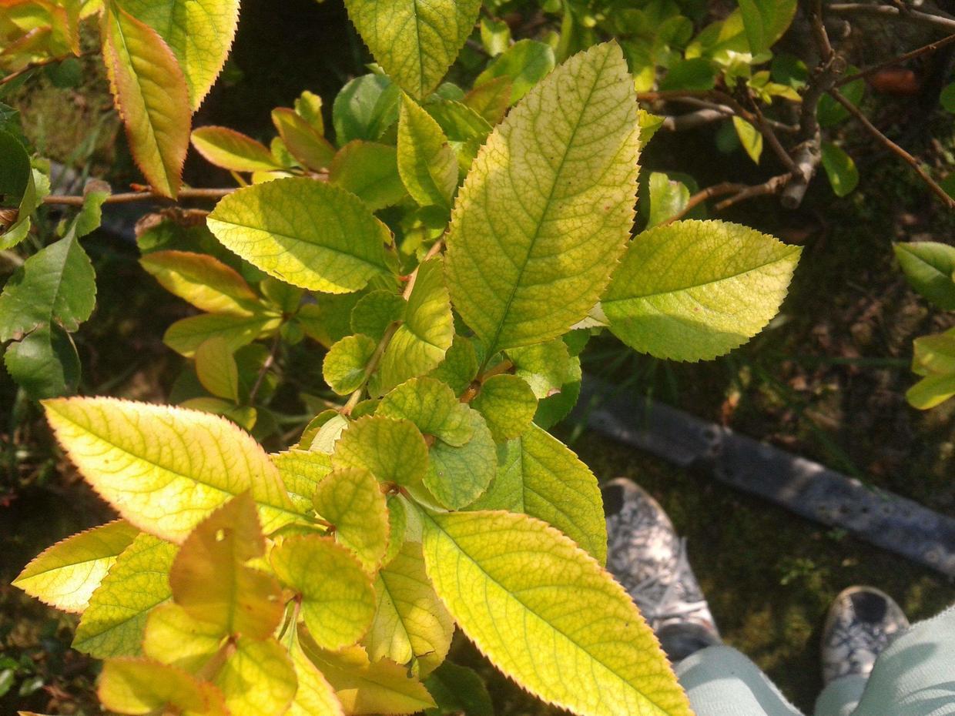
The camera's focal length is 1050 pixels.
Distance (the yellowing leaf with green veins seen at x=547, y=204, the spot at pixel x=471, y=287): 32 millimeters
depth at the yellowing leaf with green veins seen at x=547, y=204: 284 millimeters
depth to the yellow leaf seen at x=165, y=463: 269 millimeters
